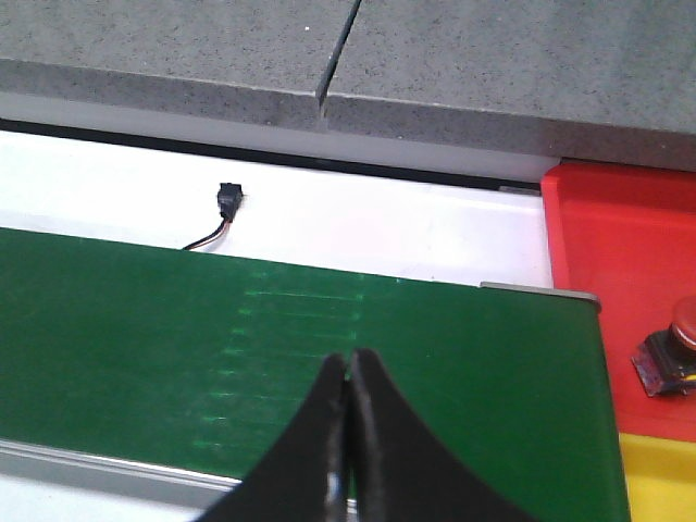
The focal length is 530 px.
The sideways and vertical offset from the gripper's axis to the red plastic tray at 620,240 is 240 mm right and 91 mm down.
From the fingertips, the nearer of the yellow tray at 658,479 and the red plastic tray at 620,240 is the yellow tray.
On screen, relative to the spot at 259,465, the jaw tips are higher.
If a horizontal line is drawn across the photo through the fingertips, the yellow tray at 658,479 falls below it.
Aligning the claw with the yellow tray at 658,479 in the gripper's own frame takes 197 mm right and 189 mm down.
